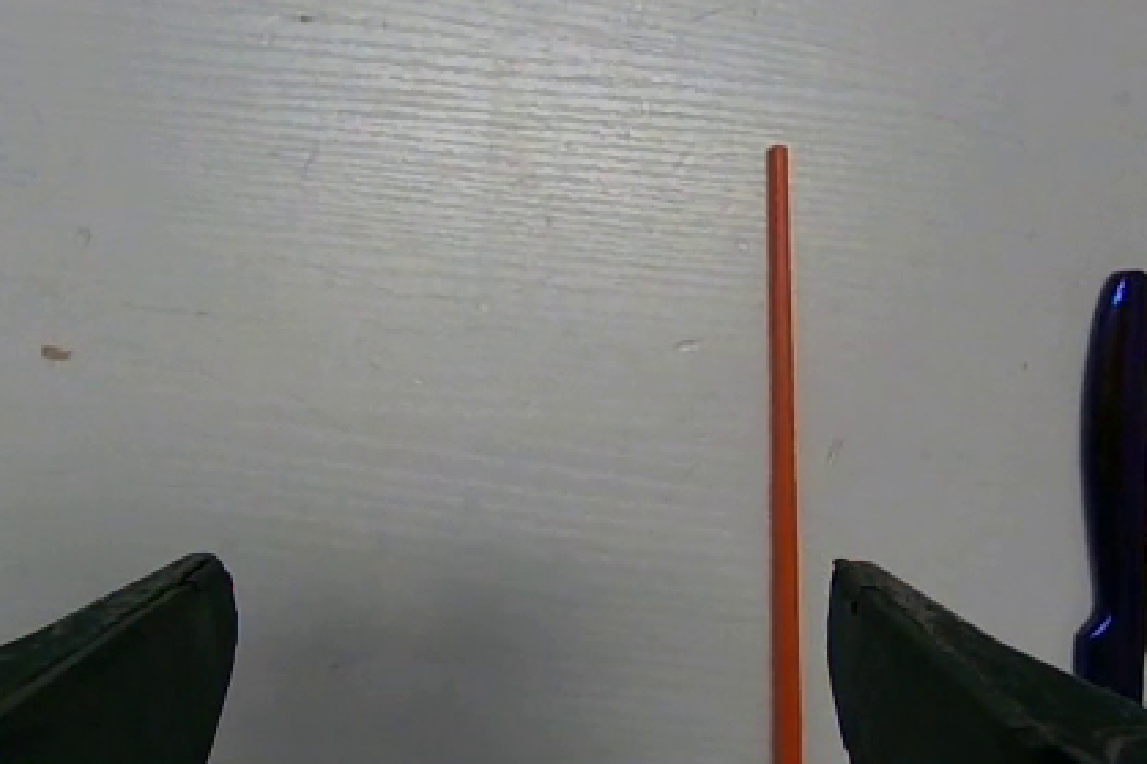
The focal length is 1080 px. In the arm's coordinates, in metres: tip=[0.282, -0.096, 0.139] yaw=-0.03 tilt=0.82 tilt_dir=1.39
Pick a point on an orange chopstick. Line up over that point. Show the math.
Orange chopstick: at (784, 423)
Spot straight below the gripper: (469, 486)
Gap right in the image ≈ 0.083 m
Gap up in the image ≈ 0.016 m
Image right, in the arm's axes = (cos(yaw), sin(yaw)) = (cos(-0.03), sin(-0.03)) = (1.000, -0.030)
Image up, in the arm's axes = (-sin(yaw), cos(yaw)) = (0.030, 1.000)
Move = gap right × image right + gap up × image up = 0.083 × (1.000, -0.030) + 0.016 × (0.030, 1.000) = (0.083, 0.014) m
Goal = tip + move = (0.282, -0.096) + (0.083, 0.014) = (0.365, -0.082) m
Distance to move = √(0.083² + 0.014²) = 0.084 m
Already lined up (within 0.02 m)? 0.084 ≥ 0.02, so no
